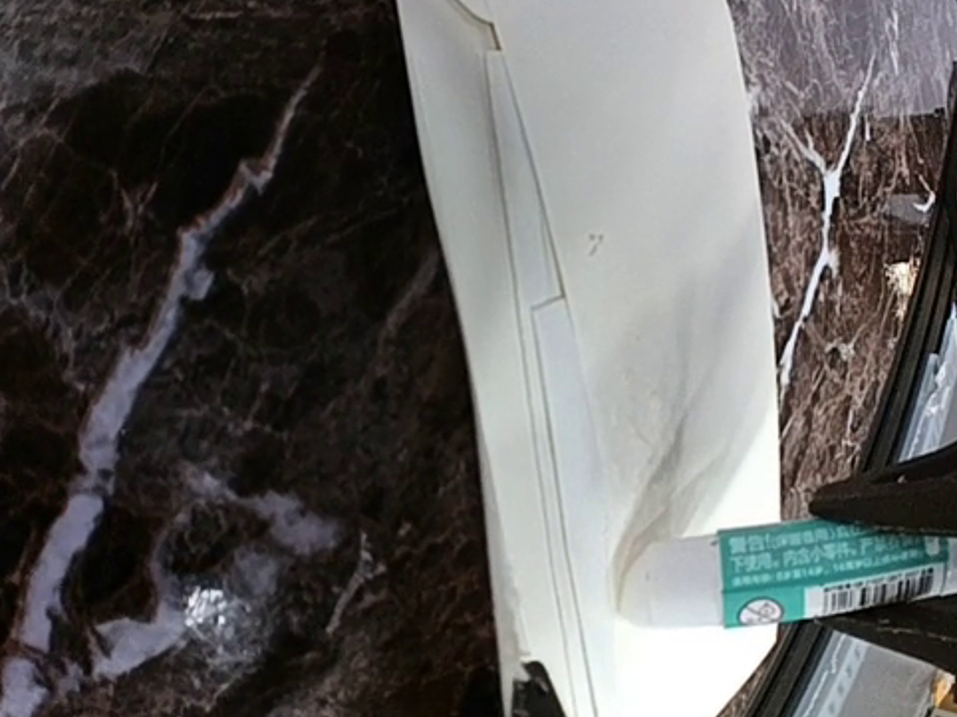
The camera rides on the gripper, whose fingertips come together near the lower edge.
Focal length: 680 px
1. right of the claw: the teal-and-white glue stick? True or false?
True
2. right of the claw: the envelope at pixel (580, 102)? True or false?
True
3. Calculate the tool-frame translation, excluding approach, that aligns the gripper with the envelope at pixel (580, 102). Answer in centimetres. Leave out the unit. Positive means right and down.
1.4, -7.5
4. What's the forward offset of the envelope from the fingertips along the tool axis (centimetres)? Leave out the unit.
7.6
